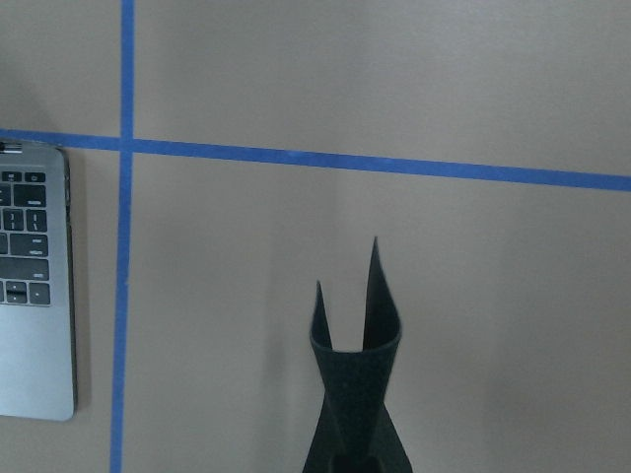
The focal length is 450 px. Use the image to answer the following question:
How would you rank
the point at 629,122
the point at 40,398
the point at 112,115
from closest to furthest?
the point at 629,122, the point at 112,115, the point at 40,398

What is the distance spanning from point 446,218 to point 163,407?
0.853ft

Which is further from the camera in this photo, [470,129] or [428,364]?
[428,364]

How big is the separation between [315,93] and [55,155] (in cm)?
19.7

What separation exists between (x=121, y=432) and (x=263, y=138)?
0.850ft

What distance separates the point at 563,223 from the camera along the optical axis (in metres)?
0.308

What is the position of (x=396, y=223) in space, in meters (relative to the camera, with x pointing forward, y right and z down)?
(0.320, 0.057, -0.008)

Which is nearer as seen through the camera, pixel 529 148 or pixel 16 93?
pixel 529 148

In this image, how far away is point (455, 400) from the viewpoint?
330 millimetres

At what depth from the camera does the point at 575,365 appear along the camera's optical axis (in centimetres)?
31.8

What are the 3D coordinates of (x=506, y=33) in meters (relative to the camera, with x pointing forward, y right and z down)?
(0.299, 0.125, -0.132)

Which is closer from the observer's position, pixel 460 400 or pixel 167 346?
pixel 460 400

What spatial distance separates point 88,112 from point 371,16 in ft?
0.708

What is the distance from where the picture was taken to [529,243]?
31.2 centimetres

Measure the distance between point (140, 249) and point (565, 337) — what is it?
0.314 m

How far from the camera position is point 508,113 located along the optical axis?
30.4cm

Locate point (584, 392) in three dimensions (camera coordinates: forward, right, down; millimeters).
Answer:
(319, 189, 111)

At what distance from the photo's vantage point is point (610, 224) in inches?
11.99

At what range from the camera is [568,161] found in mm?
303

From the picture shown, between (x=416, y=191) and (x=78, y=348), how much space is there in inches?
11.34

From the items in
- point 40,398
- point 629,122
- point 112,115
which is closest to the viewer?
point 629,122

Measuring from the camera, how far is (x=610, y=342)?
0.313m

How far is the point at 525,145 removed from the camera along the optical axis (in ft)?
1.001
